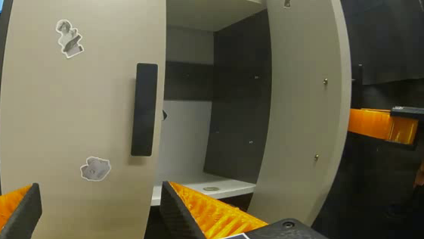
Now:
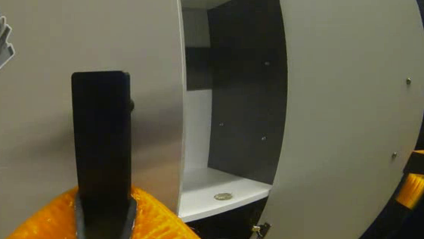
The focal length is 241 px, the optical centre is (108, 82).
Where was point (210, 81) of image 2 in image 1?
[211, 94]
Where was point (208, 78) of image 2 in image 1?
[209, 91]
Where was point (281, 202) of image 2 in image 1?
[262, 199]
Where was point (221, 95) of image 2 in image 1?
[219, 107]
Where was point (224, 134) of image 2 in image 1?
[219, 141]
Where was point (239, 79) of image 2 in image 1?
[234, 91]
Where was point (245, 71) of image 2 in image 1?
[239, 85]
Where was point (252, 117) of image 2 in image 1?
[242, 125]
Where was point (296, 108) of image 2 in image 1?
[276, 114]
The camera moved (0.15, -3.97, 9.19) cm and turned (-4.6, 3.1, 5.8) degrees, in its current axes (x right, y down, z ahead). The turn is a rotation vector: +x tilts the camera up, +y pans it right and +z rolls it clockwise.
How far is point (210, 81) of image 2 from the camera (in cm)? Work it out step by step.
Same point in image 1: (211, 94)
Lens distortion: too large to triangulate
Depth: about 57.2 cm
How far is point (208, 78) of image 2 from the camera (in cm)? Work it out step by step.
Same point in image 1: (209, 91)
Lens distortion: too large to triangulate
Depth: about 57.1 cm
